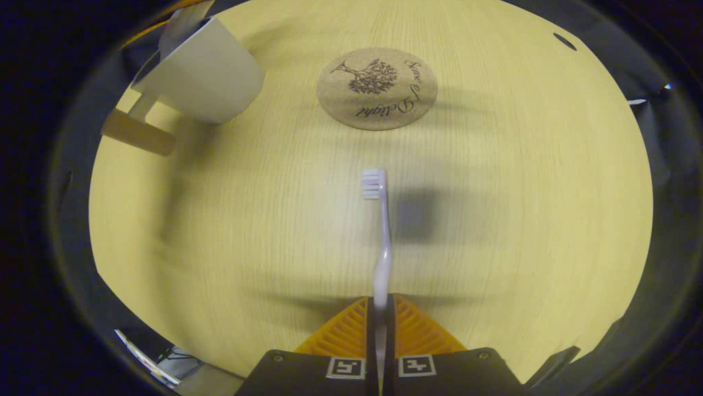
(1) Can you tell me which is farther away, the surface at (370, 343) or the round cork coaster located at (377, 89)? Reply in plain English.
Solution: The round cork coaster located at (377, 89) is further.
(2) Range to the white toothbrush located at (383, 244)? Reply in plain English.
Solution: It's about 14.4 cm away.
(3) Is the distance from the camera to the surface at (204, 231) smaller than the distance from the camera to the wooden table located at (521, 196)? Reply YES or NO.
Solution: NO.
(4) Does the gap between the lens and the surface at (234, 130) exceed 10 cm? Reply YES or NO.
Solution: YES.
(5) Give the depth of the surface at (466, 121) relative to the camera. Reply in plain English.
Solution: The depth is 14.8 cm.
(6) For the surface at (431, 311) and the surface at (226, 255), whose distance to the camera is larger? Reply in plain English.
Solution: the surface at (226, 255)
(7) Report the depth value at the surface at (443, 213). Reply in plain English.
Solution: Depth: 14.1 cm.
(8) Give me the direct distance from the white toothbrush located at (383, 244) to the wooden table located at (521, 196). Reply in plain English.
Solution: Somewhere around 11.3 cm.
